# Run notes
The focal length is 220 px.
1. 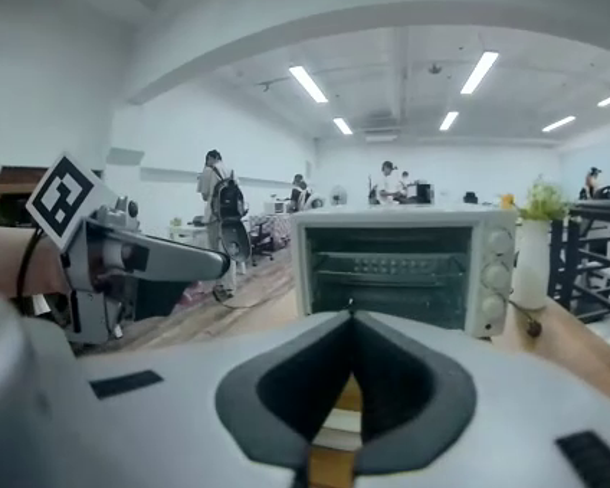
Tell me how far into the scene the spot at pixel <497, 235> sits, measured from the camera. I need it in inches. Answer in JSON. {"result_in": 10.6}
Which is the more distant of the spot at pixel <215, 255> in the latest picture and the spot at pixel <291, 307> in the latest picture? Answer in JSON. {"result": "spot at pixel <291, 307> in the latest picture"}
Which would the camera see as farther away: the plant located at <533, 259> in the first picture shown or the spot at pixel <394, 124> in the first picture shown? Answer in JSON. {"result": "spot at pixel <394, 124> in the first picture shown"}
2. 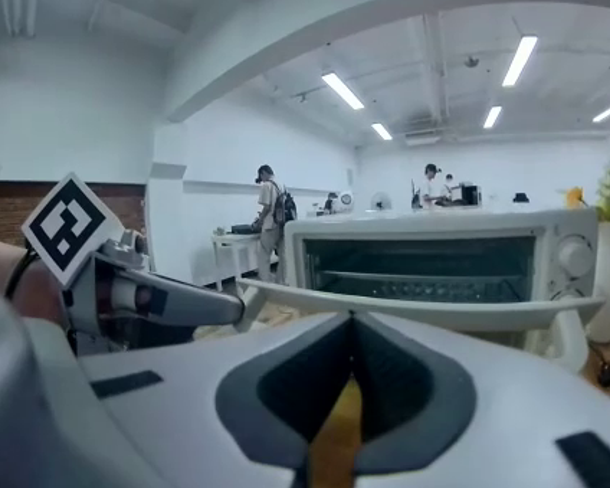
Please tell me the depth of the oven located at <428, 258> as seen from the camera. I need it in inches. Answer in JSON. {"result_in": 10.2}
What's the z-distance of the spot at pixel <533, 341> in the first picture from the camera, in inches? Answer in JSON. {"result_in": 10.9}
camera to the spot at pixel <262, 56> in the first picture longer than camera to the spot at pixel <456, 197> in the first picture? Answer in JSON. {"result": false}
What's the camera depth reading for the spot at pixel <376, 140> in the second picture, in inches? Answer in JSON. {"result_in": 210.8}
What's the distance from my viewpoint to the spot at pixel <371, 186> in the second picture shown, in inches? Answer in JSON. {"result_in": 223.8}
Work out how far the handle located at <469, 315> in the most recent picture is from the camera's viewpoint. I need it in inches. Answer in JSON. {"result_in": 4.8}
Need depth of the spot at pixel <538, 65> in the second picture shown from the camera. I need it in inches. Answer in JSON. {"result_in": 59.8}
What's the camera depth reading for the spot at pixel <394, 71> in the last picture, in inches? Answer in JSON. {"result_in": 108.6}
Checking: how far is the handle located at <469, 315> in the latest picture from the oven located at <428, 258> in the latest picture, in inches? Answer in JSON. {"result_in": 5.9}
